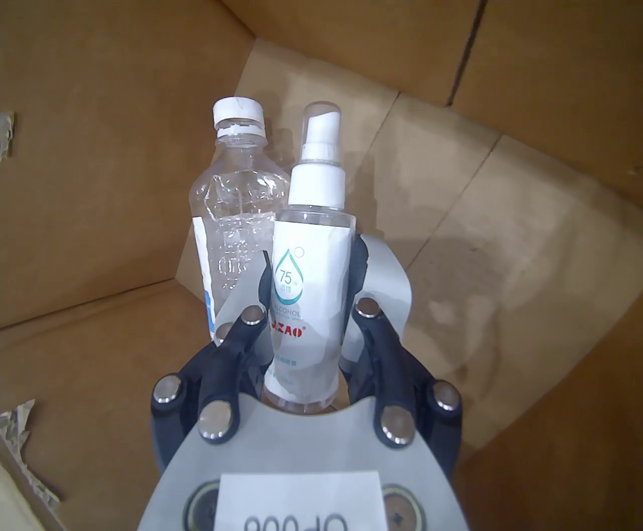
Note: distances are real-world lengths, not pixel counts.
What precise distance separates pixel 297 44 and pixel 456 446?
0.671 ft

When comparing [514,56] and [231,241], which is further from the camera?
[231,241]

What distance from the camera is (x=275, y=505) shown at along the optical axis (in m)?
0.044

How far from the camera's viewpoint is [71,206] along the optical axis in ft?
0.426

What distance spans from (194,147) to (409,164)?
0.151 meters

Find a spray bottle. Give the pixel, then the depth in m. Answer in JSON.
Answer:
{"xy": [307, 301], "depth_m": 0.104}

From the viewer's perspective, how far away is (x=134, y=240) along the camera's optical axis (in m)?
0.180

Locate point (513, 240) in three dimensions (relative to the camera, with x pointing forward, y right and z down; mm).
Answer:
(129, 115, -11)

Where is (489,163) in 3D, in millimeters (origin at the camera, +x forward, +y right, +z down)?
(127, 100, -53)

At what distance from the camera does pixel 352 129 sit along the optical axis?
15.2 cm

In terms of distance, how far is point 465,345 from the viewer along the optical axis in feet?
0.486

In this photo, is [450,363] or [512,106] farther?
[450,363]

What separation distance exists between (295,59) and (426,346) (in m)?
0.212

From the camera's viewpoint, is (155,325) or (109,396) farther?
(155,325)

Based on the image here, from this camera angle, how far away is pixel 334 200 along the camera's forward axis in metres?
0.105

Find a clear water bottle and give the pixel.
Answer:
[233,215]

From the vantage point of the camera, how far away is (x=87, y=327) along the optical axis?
160mm

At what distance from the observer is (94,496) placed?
3.77 inches
